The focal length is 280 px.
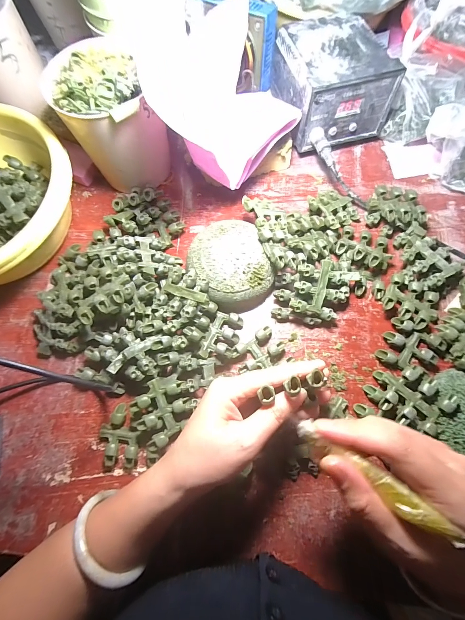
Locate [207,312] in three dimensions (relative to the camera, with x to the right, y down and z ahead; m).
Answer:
(-0.028, 0.003, 0.313)

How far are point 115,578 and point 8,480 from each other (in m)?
0.160

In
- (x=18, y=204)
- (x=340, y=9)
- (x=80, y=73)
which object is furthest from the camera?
(x=340, y=9)

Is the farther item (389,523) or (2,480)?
(2,480)

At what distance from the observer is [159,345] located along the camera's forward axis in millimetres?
292

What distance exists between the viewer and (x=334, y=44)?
1.118 ft

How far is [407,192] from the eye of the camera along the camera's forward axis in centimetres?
35.2

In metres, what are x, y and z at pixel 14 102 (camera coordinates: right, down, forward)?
(-0.303, -0.288, 0.388)

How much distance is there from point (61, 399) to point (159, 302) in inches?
5.90

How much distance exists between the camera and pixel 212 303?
314mm

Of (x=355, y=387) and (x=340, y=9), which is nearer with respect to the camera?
(x=355, y=387)

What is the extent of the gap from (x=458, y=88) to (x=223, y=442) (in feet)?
1.563

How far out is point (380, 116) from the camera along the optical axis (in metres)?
0.365

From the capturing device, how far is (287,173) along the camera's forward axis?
391 mm

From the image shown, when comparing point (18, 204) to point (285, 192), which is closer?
point (18, 204)

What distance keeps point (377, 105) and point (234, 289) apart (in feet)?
0.986

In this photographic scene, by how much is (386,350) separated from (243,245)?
196mm

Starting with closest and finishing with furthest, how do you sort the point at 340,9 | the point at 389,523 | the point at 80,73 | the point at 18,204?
the point at 389,523 → the point at 80,73 → the point at 18,204 → the point at 340,9

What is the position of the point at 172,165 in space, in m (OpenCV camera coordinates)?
(-0.087, -0.210, 0.407)

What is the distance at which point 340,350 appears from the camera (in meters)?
0.315

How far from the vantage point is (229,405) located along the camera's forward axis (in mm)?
217

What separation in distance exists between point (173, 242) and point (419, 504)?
0.336 metres

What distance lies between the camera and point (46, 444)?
29.2 centimetres
